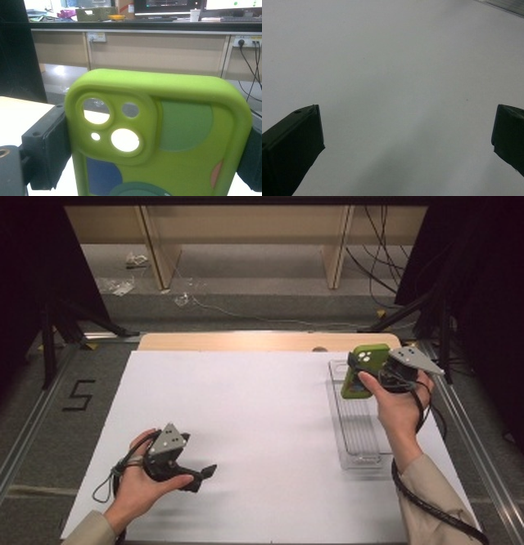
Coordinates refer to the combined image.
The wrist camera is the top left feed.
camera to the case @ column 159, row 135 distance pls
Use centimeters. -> 7.7
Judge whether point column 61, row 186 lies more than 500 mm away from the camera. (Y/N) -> N
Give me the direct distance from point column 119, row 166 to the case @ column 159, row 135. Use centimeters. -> 2.6
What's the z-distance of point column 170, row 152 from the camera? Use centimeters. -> 7.9
